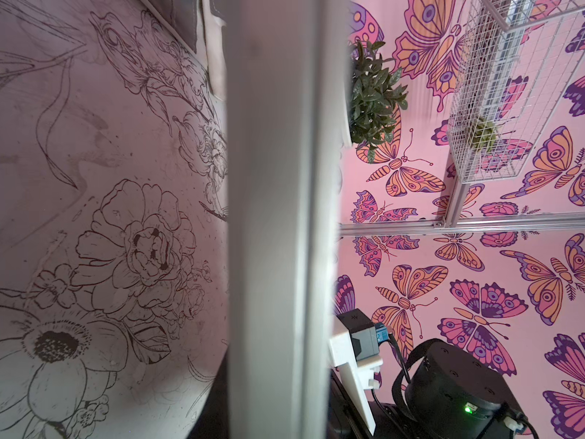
depth reading for point <198, 359> - 0.231m
depth reading for point <473, 273> - 0.791m
depth reading for point <73, 39> - 0.139m
